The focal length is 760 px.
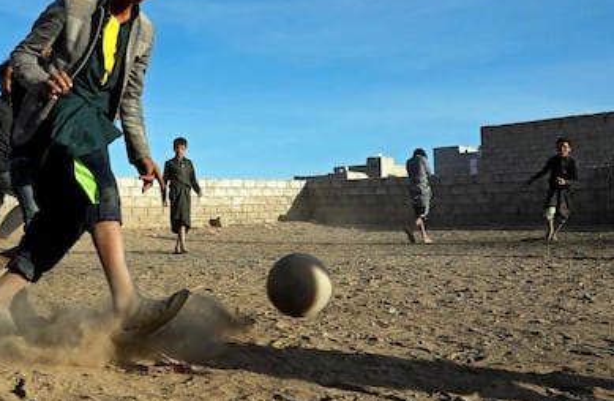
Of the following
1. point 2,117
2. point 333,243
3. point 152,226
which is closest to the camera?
point 2,117

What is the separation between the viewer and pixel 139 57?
352cm

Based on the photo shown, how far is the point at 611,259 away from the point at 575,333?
539cm

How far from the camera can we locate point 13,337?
324 centimetres

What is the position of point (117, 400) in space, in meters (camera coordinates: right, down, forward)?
(-0.63, 0.66, 2.48)

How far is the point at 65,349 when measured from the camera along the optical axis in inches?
127

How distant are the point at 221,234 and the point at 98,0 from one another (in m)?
14.4

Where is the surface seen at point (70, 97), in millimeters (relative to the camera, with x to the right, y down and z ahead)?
(-1040, -455, 3202)

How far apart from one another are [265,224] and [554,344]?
1756cm

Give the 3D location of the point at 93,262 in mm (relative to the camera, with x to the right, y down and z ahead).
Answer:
(-2540, 750, 8795)

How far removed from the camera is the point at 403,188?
2114 centimetres

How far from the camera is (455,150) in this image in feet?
115

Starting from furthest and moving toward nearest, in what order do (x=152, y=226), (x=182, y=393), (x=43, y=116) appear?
(x=152, y=226)
(x=43, y=116)
(x=182, y=393)

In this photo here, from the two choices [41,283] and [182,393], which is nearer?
[182,393]

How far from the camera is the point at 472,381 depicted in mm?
3088

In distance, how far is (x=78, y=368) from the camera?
9.90ft

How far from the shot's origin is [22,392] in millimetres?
2517

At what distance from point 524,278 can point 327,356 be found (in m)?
4.06

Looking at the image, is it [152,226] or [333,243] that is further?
[152,226]

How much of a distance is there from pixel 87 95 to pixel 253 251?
336 inches

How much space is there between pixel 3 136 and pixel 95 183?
120 inches

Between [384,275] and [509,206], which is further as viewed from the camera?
[509,206]

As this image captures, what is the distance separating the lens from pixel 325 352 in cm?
355
